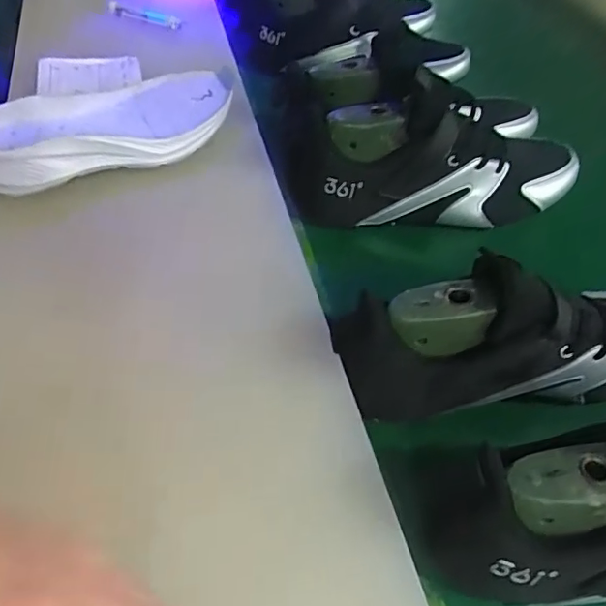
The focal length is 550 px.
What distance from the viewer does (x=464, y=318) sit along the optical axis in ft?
1.090

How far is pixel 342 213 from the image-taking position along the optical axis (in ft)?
1.644

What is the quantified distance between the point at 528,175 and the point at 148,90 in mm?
363

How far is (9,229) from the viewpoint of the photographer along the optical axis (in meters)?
0.420

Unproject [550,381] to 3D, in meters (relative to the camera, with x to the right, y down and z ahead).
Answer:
(0.167, 0.053, 0.371)

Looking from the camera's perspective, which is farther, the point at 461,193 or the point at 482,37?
the point at 482,37

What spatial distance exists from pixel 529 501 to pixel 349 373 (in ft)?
0.421

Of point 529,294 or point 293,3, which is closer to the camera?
point 529,294

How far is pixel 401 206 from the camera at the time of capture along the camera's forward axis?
497 millimetres

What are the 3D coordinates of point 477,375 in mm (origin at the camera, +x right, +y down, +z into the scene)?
(112, 46, 351)

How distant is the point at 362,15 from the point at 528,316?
18.17 inches

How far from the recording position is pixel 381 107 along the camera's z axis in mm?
467

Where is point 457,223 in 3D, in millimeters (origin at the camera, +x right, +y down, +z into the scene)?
(146, -75, 518)

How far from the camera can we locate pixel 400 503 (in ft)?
1.215

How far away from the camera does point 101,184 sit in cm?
46.3

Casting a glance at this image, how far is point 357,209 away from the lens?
49.7 centimetres

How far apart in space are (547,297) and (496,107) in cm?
30.0

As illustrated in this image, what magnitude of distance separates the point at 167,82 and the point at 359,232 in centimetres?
22.7

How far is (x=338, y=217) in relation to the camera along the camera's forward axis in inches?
19.86

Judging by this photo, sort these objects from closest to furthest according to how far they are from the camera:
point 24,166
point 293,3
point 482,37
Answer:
point 24,166
point 293,3
point 482,37

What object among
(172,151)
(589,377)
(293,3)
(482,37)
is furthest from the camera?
(482,37)

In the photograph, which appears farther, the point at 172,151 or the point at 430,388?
the point at 172,151

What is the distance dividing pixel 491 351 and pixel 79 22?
0.677 metres
